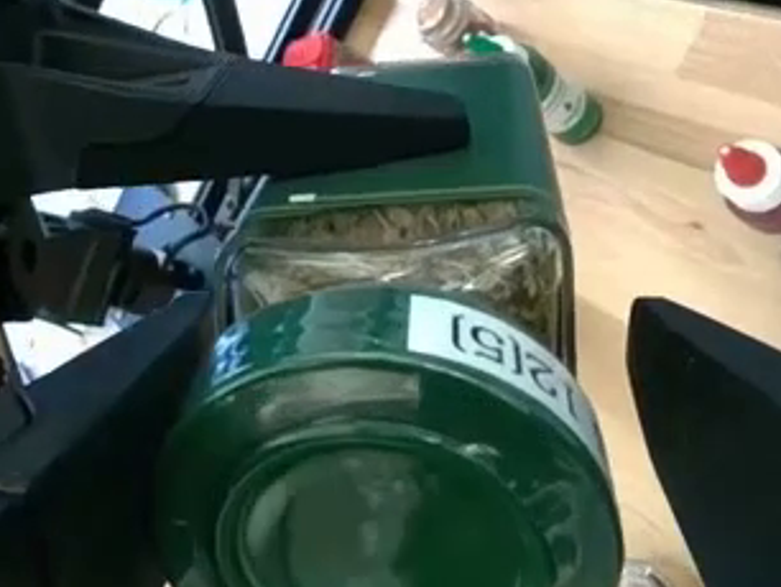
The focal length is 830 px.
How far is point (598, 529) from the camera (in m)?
0.073
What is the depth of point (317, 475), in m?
0.073
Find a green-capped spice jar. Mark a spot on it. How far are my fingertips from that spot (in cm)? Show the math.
Where the fingertips would meet: pixel (421, 331), depth ≈ 11.0 cm
Green-capped spice jar: pixel (384, 509), depth ≈ 7.3 cm
Ahead = object depth − fingertip depth = 7.3 − 11.0 = -3.7 cm
Right of the fingertips ≈ -0.7 cm
Down from the fingertips ≈ 1.0 cm
Total distance = √(ahead² + right² + down²) = √((-3.7)² + (-0.7)² + 1.0²) = 3.9 cm
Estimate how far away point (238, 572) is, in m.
0.079
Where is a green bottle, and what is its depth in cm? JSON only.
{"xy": [572, 113], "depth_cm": 49.0}
